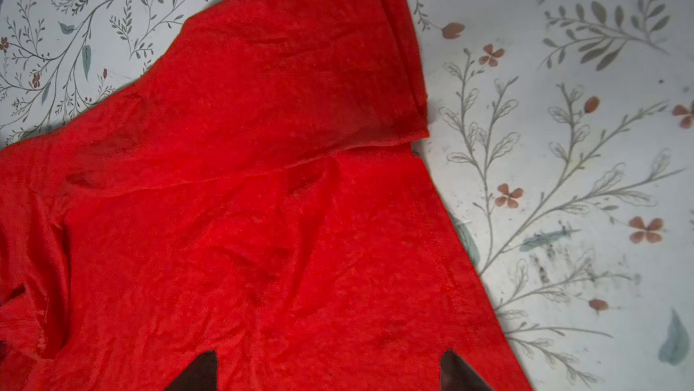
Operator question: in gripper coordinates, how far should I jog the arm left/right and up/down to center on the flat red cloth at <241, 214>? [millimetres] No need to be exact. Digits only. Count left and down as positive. 68, 32
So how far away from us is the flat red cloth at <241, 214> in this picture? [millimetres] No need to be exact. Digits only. 241
